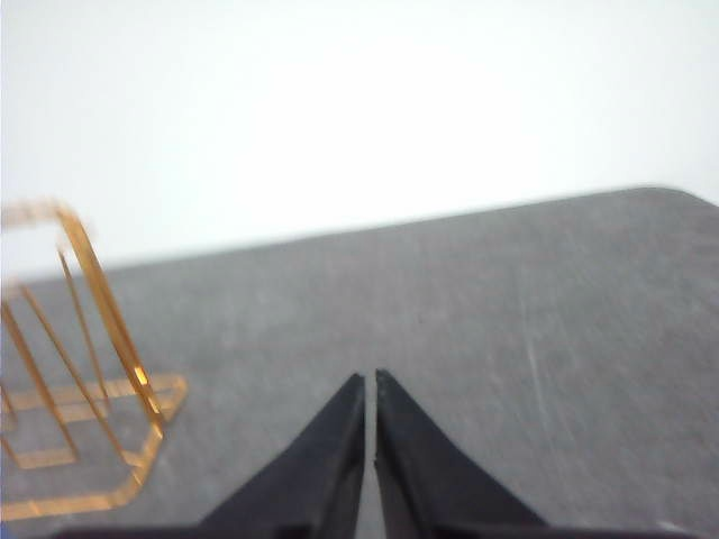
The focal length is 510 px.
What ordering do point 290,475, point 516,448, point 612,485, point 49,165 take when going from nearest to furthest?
1. point 290,475
2. point 612,485
3. point 516,448
4. point 49,165

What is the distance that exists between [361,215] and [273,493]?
65.6 cm

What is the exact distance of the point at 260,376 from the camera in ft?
1.396

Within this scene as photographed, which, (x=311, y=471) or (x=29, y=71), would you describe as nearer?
(x=311, y=471)

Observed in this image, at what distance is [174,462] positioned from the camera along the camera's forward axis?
348mm

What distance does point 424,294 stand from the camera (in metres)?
0.515

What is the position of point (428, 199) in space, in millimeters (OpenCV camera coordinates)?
(83, -96, 710)

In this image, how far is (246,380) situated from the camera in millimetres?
423

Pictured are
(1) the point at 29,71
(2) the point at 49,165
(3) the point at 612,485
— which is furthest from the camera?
(2) the point at 49,165

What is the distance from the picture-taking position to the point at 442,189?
703 mm

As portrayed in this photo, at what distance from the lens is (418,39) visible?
61.9 cm

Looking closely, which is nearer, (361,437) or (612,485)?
(361,437)

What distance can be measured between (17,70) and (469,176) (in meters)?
0.588

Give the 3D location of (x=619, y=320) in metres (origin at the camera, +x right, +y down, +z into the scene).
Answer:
(0.206, 0.043, 0.419)

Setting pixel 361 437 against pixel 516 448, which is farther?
pixel 516 448

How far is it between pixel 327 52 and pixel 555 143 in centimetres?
31.9

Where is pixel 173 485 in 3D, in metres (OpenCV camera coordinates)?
(-0.125, 0.140, 0.328)

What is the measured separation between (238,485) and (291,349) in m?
0.151

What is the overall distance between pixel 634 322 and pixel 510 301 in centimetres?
10.4

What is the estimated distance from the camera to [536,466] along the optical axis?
29.6 centimetres

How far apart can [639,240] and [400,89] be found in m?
0.334

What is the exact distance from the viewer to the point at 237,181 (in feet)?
2.287

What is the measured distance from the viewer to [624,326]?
16.19 inches
